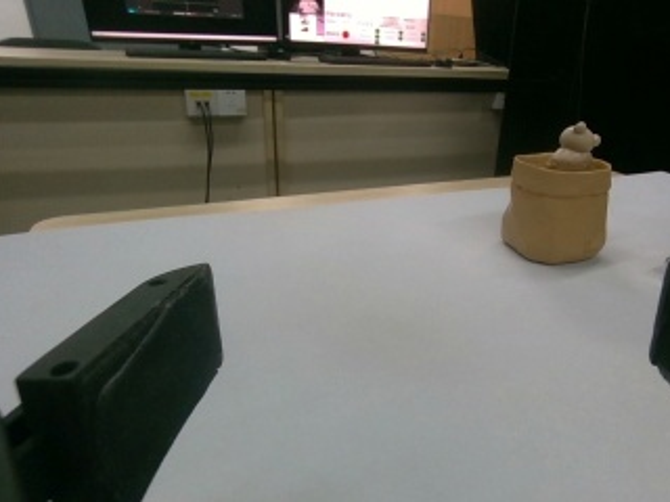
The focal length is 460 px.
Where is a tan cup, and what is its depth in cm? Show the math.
Location: (555, 208)
Endpoints: (510, 205), (606, 213)
Size in pixels = sqrt((606 - 510)^2 + (213 - 205)^2) = 96 px
Real size: about 7.5 cm
Distance = focal length * real size / size in pixels = 460 * 7.5 / 96 = 35.9 cm
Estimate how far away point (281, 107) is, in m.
1.46
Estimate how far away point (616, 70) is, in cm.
116.0
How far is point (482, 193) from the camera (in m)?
0.53
